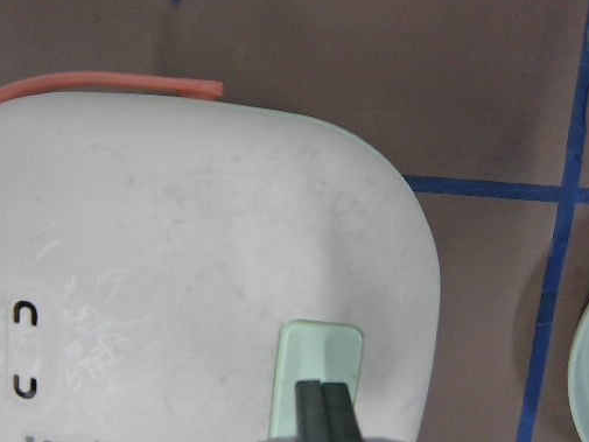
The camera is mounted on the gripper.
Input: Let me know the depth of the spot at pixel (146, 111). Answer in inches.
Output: 6.6 inches
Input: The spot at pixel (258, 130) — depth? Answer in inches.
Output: 6.4 inches
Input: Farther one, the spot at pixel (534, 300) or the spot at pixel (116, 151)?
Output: The spot at pixel (534, 300)
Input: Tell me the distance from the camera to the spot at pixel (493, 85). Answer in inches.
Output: 12.6 inches
